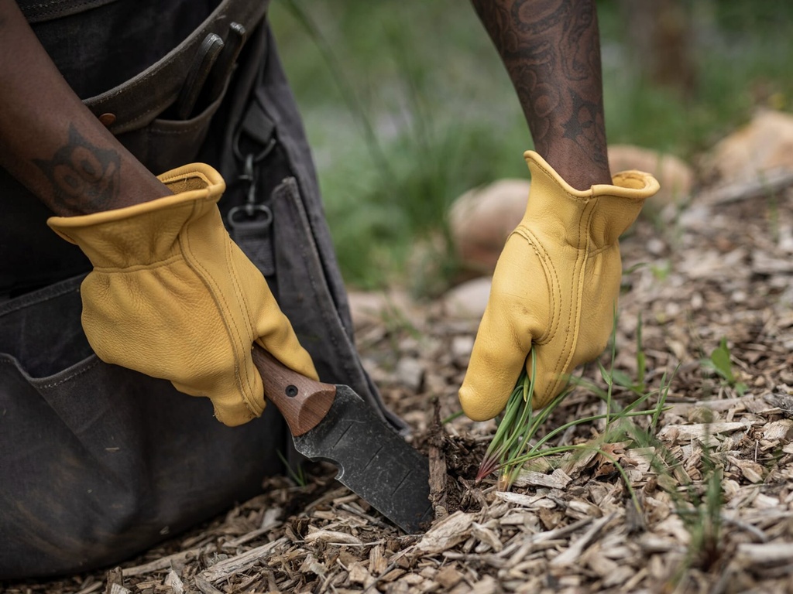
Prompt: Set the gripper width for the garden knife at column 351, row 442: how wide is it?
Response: About 4.6 cm

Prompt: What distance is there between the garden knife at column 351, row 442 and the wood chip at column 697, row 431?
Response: About 24.1 cm

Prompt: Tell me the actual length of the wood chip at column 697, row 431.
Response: About 6.1 cm

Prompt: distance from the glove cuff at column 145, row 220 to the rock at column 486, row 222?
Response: About 66.0 cm

